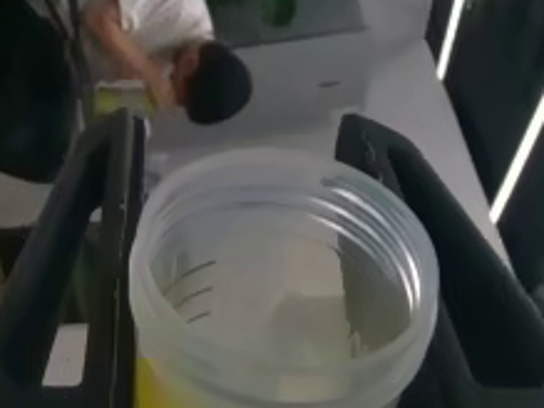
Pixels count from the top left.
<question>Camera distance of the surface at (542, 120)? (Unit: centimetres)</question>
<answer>520.8 centimetres.</answer>
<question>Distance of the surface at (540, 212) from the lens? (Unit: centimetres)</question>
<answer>561.1 centimetres.</answer>
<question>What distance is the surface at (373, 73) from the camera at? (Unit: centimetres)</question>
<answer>400.2 centimetres.</answer>
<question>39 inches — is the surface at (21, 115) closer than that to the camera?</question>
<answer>No.</answer>
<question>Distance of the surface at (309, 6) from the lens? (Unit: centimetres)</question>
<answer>338.2 centimetres.</answer>
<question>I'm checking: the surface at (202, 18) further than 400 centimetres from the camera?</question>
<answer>No.</answer>
